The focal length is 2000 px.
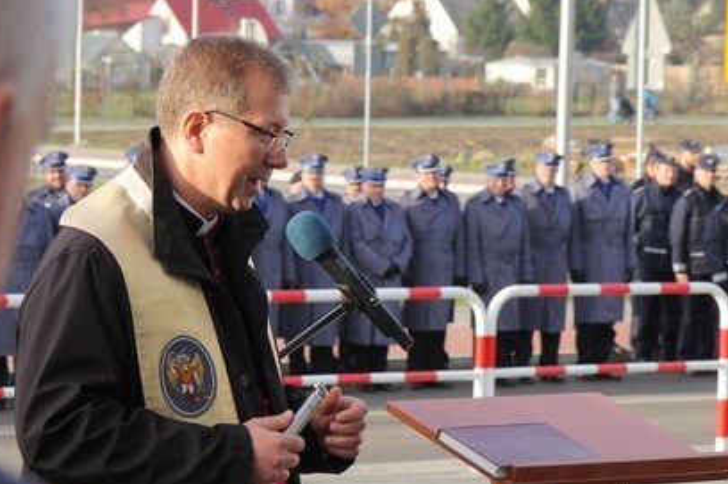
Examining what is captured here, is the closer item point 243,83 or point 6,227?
point 6,227

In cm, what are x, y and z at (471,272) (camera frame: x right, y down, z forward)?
(96, 27, 1802)

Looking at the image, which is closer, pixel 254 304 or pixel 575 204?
pixel 254 304

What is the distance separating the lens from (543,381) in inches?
660

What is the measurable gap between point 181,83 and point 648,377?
1357cm

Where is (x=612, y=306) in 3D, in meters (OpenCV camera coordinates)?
(2.28, 0.59, 18.54)

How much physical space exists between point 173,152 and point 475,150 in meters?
48.4

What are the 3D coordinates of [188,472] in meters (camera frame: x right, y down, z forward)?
(-0.34, 0.44, 3.86)

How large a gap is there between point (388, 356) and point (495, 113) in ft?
169

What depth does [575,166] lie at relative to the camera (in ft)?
130

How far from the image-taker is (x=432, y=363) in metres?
17.3

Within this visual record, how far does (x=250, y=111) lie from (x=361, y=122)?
58.9 metres

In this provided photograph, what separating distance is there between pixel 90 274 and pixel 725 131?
5710cm

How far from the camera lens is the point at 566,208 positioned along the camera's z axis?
18684mm

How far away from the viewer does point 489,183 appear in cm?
1824

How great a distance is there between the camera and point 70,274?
392 centimetres

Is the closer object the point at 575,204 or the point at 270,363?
the point at 270,363

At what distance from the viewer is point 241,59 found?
4.24 m

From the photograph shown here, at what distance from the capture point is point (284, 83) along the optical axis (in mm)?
4313

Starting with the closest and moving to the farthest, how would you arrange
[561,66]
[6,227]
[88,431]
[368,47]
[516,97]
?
[6,227] < [88,431] < [561,66] < [368,47] < [516,97]

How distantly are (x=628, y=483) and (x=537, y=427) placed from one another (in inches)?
14.7

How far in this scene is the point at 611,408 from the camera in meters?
5.41

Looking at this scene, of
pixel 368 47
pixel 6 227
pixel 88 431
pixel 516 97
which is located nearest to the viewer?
pixel 6 227
